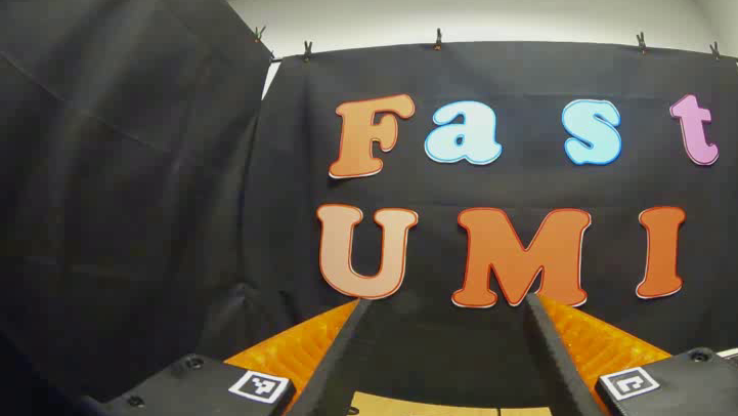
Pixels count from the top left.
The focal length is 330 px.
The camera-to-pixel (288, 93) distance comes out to 41.7 in.
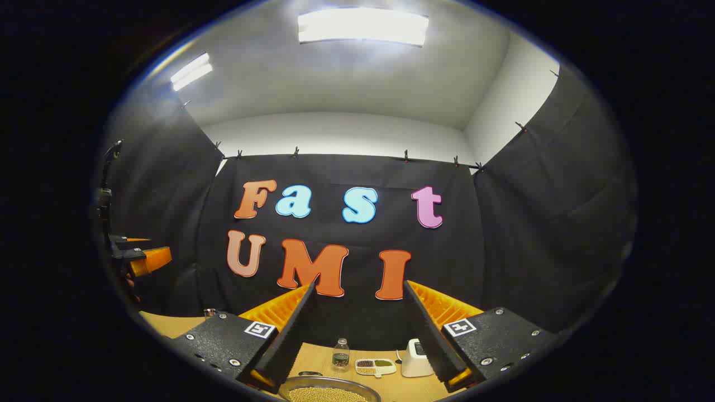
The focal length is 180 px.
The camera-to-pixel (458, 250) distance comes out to 30.7 in.
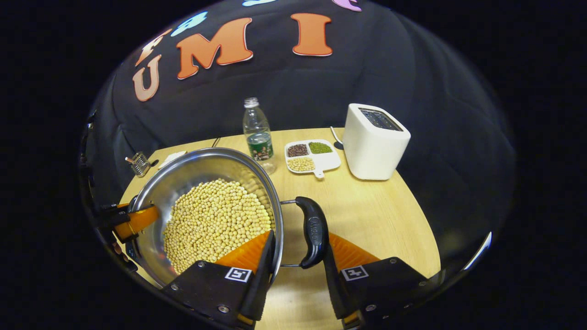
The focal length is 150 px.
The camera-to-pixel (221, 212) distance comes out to 8.0 in.
